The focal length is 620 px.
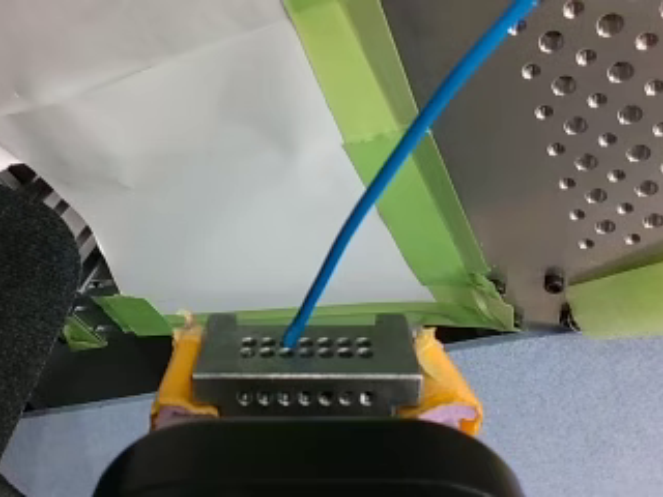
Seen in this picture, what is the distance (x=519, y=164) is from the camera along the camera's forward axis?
0.288 metres

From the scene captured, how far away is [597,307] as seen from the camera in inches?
13.10

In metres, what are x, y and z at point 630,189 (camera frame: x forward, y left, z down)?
(0.282, -0.130, -0.026)

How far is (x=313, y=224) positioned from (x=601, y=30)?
178 millimetres

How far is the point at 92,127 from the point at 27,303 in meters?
0.143

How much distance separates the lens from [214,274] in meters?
0.437

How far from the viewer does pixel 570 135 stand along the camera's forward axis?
27.0cm

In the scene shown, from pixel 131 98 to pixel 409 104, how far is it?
0.155 meters

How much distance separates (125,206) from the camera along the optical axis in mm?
419

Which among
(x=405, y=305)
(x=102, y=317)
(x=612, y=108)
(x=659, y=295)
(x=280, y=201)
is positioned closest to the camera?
(x=612, y=108)

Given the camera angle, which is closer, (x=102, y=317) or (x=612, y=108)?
(x=612, y=108)

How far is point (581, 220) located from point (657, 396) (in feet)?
0.494

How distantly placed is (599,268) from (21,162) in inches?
14.78

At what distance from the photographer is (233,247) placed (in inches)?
15.96

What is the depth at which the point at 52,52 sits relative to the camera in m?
0.333

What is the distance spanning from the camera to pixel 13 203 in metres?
0.452

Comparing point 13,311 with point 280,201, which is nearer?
point 280,201

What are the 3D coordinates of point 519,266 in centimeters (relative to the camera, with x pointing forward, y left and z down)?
(33.8, -9.9, 0.9)

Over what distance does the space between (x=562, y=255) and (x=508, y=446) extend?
0.564ft

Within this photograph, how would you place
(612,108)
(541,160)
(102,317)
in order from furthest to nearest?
(102,317) > (541,160) > (612,108)

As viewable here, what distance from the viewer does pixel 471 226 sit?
326 mm

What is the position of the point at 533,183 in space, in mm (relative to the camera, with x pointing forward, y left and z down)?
(294, -92, -30)
